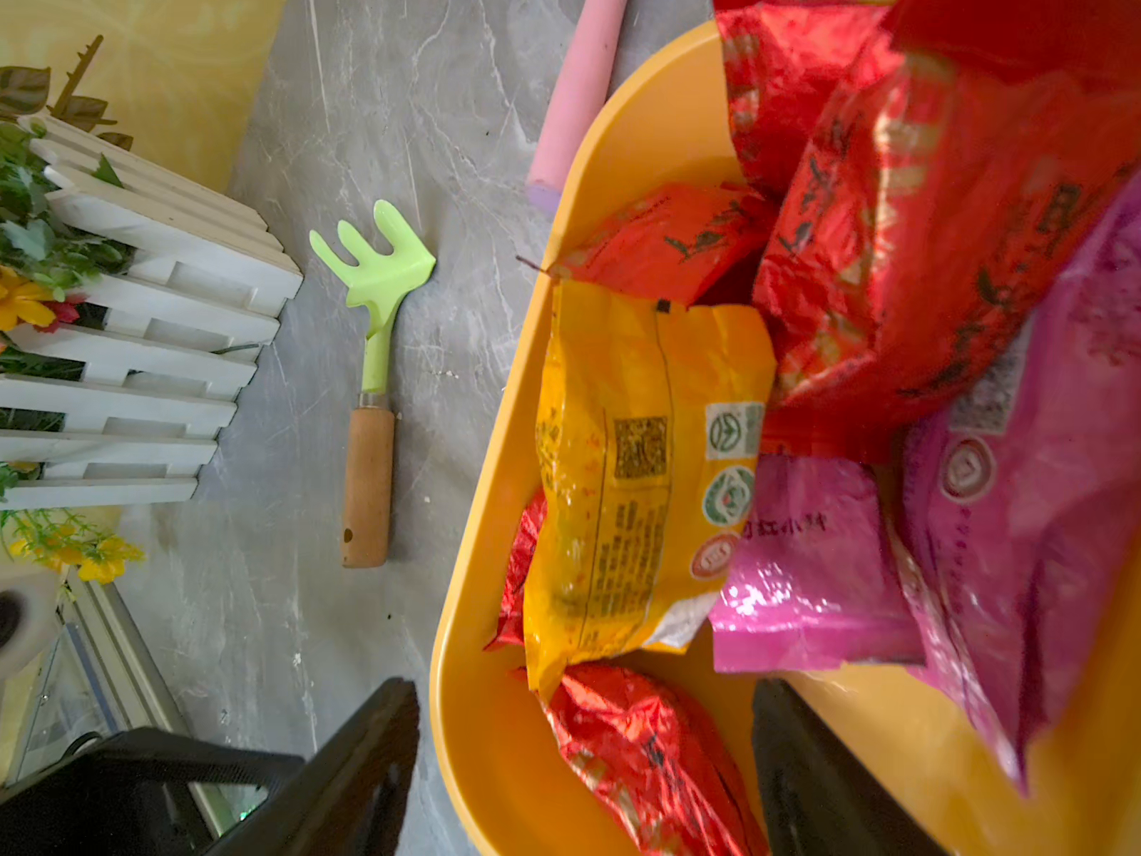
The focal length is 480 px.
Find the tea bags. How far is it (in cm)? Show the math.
Position in the image: (648, 475)
Edge pixels: (621, 653), (667, 301)
Span in the image = sqrt((667 - 621)^2 + (653 - 301)^2) = 355 px
Actual span ≈ 8.2 cm
Depth = focal length * actual span / span in the image = 480 * 8.2 / 355 = 11.1 cm
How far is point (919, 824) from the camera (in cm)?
6.3
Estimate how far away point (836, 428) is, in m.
0.123
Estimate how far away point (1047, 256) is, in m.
0.092
